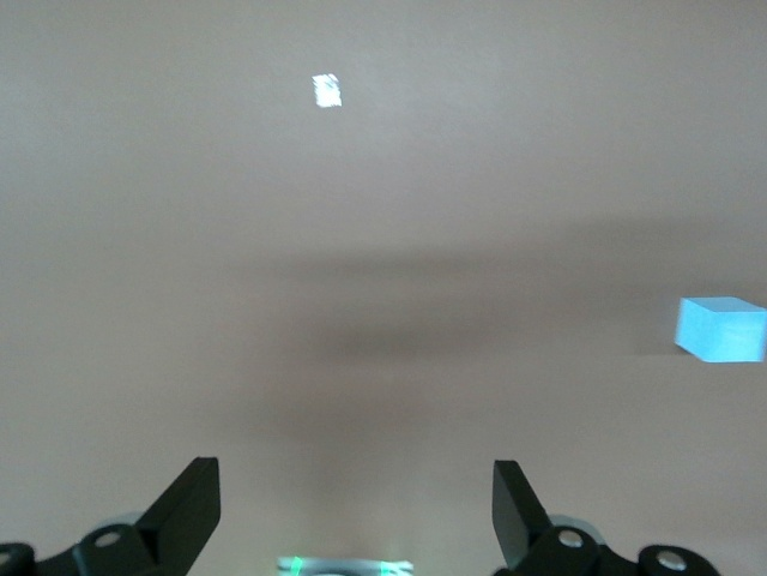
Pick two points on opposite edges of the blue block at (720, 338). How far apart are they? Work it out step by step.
True size ≈ 7.8 cm
Endpoints: (720, 297), (720, 363)
Size in the image = 363 − 297 = 66 px
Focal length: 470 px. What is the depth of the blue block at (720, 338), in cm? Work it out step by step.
Distance from the camera = focal length × true size ÷ size in the image = 470 × 7.8 ÷ 66 = 55.5 cm
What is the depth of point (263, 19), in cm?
48.1
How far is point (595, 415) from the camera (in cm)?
60.5
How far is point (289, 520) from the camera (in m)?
0.671
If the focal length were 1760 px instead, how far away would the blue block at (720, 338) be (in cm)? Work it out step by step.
Distance from the camera = focal length × true size ÷ size in the image = 1760 × 7.8 ÷ 66 = 208.0 cm
